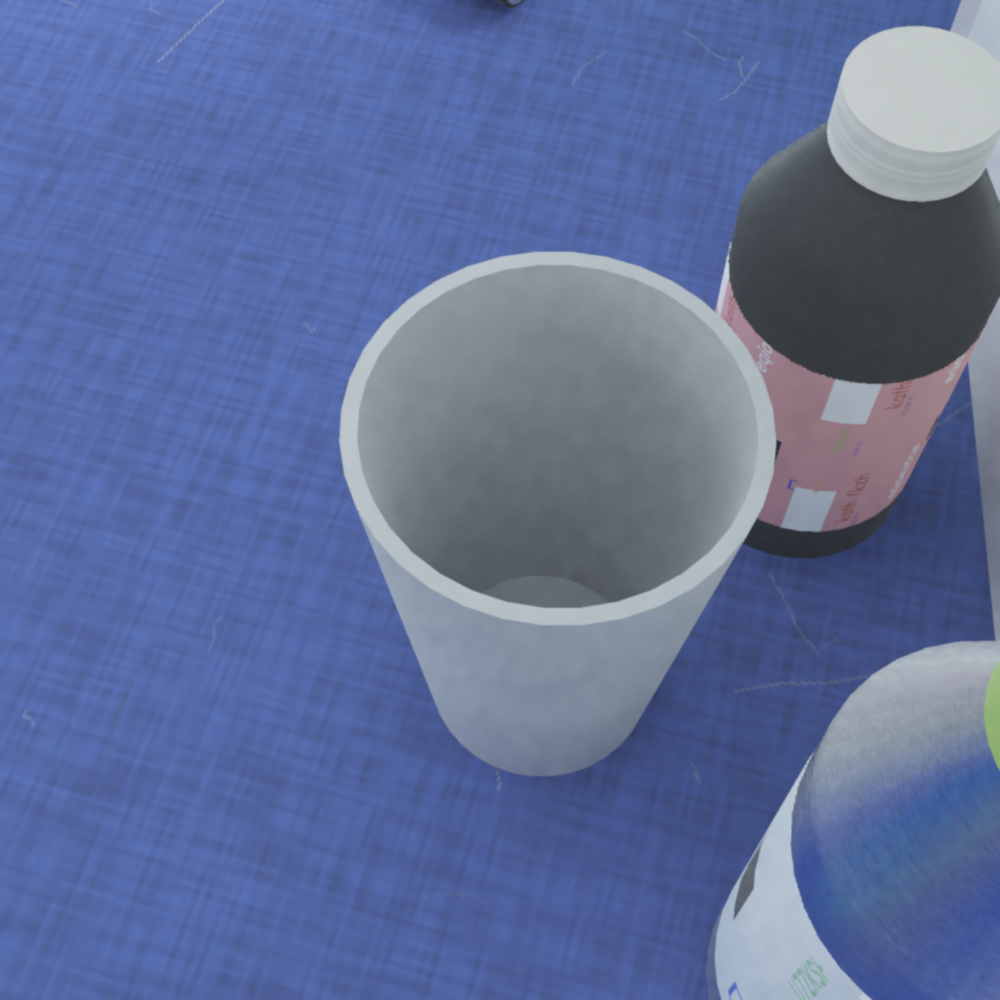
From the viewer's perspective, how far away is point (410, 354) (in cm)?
26.9

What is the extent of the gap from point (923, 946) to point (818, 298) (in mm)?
131

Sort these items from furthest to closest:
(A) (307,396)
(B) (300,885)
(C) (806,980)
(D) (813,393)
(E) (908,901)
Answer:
(A) (307,396) → (B) (300,885) → (D) (813,393) → (C) (806,980) → (E) (908,901)

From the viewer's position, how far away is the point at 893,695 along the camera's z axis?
0.682 feet

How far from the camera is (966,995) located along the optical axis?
196 mm

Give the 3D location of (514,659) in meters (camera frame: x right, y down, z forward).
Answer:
(0.003, 0.028, 0.254)

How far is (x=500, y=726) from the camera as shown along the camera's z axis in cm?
30.1

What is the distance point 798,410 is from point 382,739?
4.79 inches

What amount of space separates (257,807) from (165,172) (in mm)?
192

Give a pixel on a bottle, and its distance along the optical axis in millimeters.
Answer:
(867, 281), 277 millimeters

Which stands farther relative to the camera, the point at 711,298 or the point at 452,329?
the point at 711,298

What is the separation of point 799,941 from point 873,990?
1.9cm

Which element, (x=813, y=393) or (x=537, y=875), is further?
(x=537, y=875)

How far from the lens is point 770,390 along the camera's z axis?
31.0 centimetres

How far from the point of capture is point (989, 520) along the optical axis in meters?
0.365

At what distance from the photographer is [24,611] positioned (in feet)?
1.172

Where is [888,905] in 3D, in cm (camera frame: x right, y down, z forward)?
(5.2, 5.5, 19.8)

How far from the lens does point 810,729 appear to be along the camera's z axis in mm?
343
